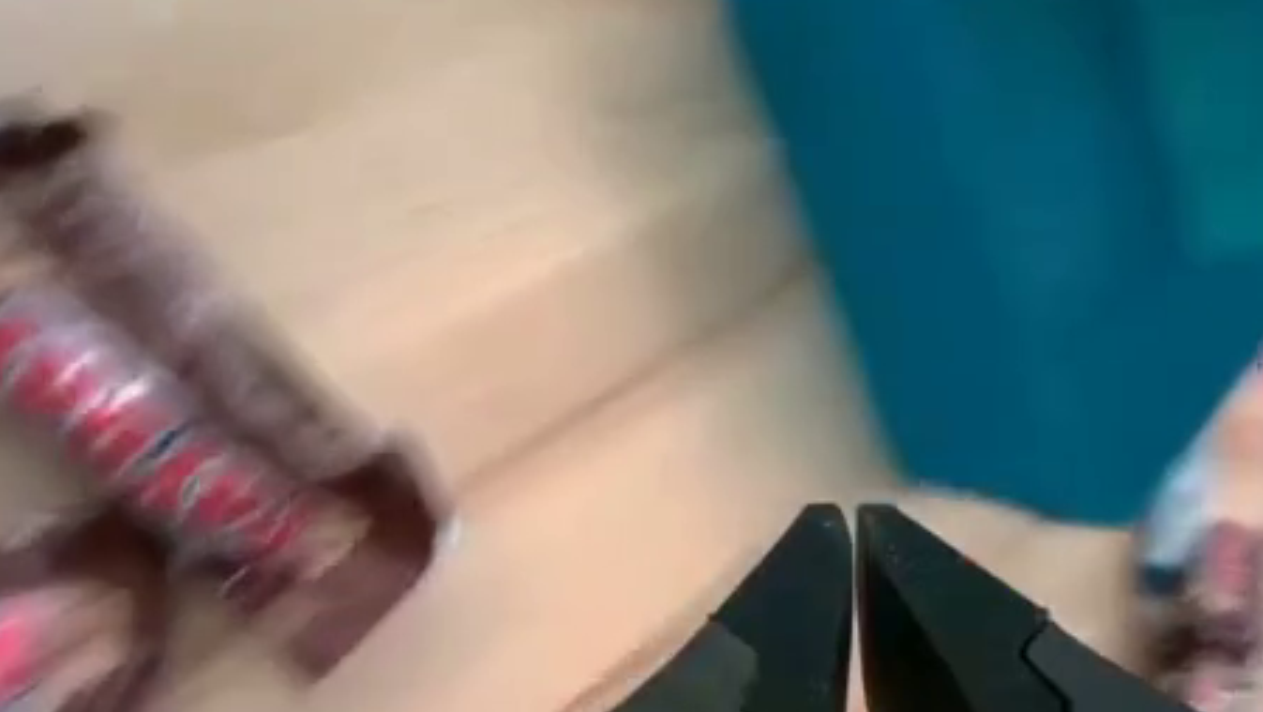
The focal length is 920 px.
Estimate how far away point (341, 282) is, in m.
0.18
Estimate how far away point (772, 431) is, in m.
0.25
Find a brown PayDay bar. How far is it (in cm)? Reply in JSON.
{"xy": [66, 305], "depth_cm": 14.2}
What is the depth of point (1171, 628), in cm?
36.9
